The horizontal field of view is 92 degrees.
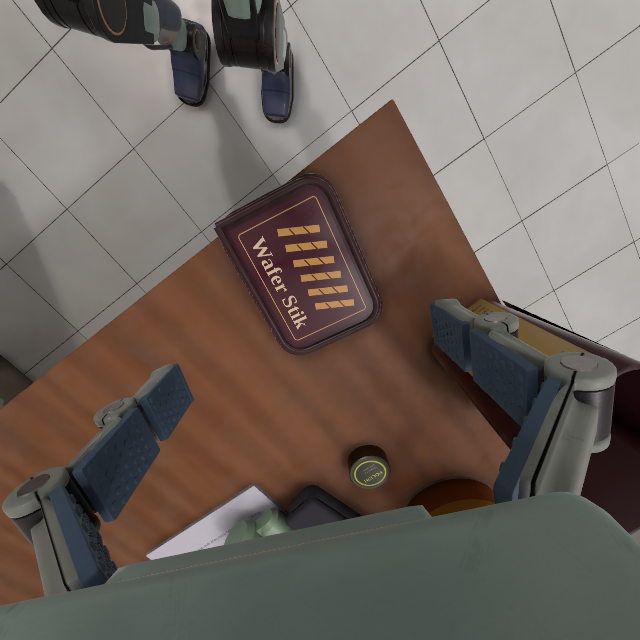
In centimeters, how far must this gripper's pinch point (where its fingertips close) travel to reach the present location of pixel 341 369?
20.6

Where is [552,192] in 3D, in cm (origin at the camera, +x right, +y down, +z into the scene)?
(77.8, -42.7, 103.1)

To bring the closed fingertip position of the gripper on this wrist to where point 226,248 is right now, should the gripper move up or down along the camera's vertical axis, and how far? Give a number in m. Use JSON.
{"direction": "up", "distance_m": 0.087}

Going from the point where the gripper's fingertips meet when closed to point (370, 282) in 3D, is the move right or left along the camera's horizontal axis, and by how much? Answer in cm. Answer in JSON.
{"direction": "right", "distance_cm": 5.9}

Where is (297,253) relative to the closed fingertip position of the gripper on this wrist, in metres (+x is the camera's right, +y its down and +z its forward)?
(-0.015, -0.084, 0.136)

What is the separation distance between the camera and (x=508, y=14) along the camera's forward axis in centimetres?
87.1

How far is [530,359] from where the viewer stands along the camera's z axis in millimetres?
100

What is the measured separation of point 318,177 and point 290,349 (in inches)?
6.84

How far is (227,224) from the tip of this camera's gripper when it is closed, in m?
0.182

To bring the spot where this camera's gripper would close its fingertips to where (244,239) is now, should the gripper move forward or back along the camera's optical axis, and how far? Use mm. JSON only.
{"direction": "forward", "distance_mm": 130}

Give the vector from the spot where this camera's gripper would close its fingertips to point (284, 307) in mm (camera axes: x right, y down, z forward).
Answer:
(-30, -31, 153)

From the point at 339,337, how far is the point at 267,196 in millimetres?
157

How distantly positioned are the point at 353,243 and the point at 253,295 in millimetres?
113

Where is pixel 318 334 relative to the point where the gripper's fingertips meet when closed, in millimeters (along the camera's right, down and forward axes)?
(6, -2, 165)

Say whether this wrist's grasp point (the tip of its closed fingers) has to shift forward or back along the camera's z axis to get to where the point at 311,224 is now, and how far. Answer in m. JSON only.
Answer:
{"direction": "forward", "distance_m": 0.127}

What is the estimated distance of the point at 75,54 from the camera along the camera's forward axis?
2.846 ft

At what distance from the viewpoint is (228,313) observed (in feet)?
1.118

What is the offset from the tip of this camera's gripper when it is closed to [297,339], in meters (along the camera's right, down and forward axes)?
(-0.017, 0.003, 0.166)

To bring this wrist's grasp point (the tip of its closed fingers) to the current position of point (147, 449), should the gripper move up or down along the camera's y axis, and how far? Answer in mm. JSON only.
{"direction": "down", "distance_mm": 37}

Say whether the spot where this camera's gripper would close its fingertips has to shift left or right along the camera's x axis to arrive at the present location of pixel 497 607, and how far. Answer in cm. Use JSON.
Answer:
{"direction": "right", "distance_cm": 2.5}
